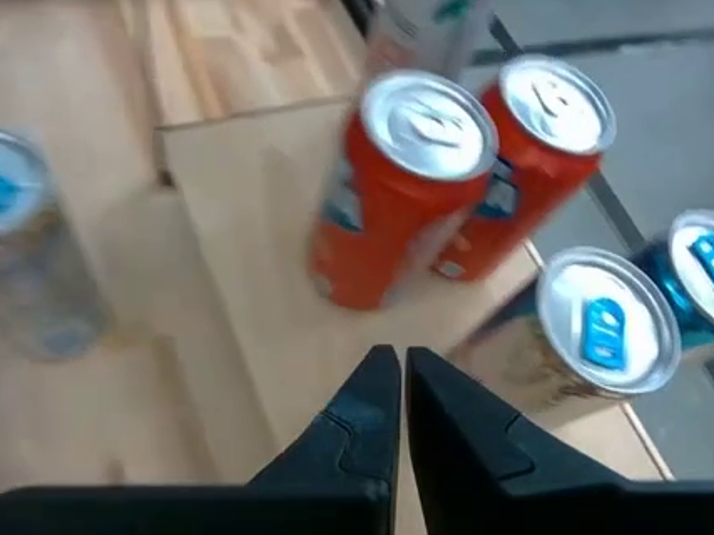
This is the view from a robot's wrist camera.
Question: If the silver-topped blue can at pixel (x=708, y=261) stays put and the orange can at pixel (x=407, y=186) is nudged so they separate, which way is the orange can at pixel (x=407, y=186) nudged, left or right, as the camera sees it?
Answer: left

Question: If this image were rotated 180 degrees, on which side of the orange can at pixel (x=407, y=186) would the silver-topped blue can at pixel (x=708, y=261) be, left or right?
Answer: left

